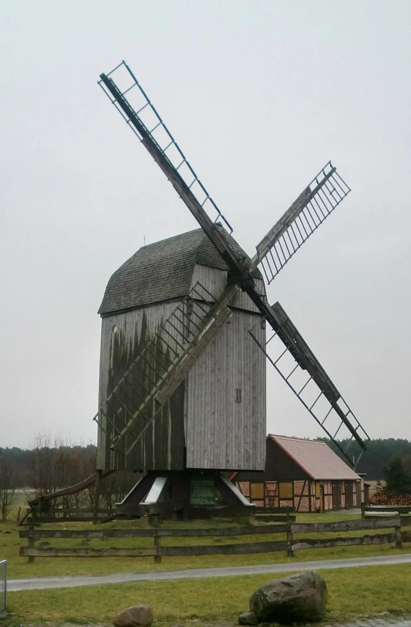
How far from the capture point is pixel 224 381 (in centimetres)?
2141

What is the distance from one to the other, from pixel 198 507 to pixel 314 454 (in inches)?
815

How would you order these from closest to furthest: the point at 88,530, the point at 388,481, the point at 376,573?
1. the point at 376,573
2. the point at 88,530
3. the point at 388,481

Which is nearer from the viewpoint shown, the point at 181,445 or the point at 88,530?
the point at 88,530

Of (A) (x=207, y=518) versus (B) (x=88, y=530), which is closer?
(B) (x=88, y=530)

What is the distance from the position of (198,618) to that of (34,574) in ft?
19.2

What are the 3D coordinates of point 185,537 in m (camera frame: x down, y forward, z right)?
(5.97, 18.70, -0.53)

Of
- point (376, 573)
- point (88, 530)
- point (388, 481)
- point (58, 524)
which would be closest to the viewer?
point (376, 573)

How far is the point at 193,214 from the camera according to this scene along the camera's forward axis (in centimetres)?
2002

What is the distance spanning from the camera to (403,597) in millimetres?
10109

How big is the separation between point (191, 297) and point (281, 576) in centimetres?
1024

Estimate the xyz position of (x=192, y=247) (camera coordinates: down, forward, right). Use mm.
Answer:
(-2061, 21844, -403)

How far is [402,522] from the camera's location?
17250mm

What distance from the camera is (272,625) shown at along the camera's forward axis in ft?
27.8

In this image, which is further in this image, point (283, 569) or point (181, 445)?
point (181, 445)

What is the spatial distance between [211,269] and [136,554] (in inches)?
381

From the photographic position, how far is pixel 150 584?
11.4 m

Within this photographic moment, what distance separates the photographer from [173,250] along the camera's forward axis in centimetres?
2272

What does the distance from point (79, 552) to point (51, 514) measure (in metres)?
12.7

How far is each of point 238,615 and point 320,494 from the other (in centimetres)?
2944

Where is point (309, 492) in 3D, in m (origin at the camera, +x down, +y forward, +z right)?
(9.35, 36.62, 5.42)

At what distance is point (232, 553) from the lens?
47.3 feet

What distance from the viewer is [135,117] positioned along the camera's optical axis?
19047 millimetres
